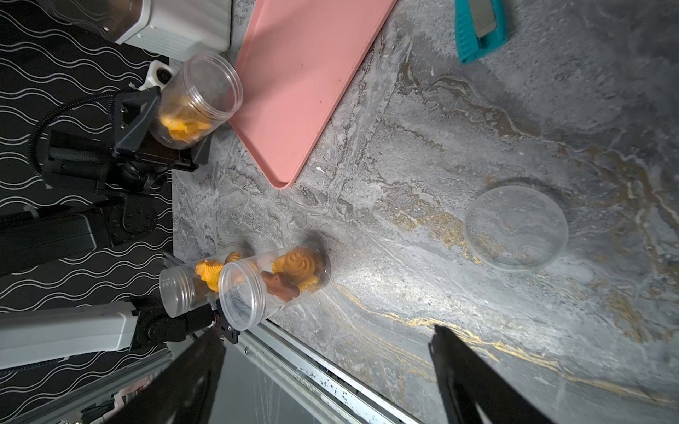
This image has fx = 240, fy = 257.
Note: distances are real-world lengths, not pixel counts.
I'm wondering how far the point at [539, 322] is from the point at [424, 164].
0.150 m

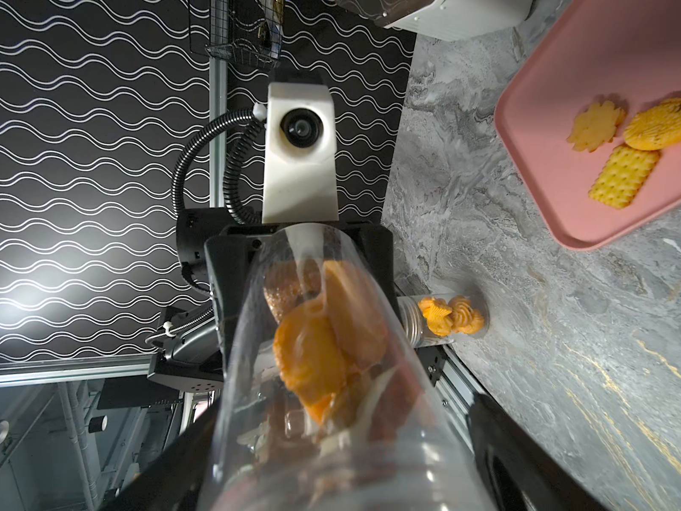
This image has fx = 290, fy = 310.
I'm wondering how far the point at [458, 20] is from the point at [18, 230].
0.836 m

